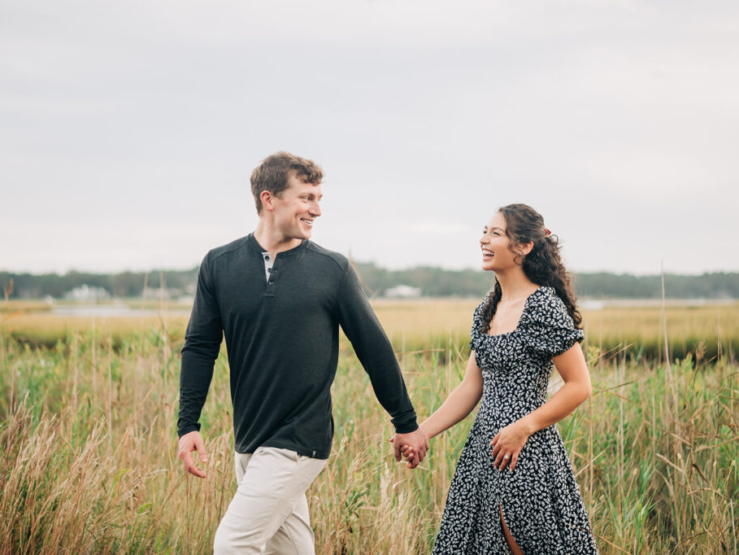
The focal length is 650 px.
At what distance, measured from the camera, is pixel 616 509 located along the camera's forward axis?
151 inches

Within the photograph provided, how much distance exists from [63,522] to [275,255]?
1763mm

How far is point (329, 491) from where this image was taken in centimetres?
364

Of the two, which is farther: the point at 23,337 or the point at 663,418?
the point at 23,337

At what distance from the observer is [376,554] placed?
3117mm

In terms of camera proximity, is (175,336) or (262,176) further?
(175,336)

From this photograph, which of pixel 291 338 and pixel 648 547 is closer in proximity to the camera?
pixel 291 338

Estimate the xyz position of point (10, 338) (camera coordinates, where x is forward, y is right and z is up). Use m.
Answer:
(8.62, -4.71, -0.81)

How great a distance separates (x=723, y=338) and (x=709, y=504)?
398cm

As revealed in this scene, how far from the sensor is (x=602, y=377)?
5612 millimetres

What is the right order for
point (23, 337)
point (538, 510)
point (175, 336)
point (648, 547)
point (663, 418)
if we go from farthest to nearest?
point (23, 337), point (175, 336), point (663, 418), point (648, 547), point (538, 510)

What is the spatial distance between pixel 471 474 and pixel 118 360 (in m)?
4.83

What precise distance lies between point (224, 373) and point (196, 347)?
312 centimetres

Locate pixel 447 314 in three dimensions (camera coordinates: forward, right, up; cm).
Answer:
(603, 73, -34)

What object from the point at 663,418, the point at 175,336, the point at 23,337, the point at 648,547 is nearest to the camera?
the point at 648,547

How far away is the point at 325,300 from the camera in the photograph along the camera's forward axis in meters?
2.55

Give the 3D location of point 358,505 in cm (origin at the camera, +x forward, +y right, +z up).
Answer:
(317, -6, -111)

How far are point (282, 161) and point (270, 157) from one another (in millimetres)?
77

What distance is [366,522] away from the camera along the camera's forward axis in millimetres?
3399

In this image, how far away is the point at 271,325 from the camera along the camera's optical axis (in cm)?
248

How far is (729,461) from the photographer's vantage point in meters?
4.24

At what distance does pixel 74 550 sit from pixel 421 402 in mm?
2396

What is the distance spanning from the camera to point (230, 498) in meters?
3.71
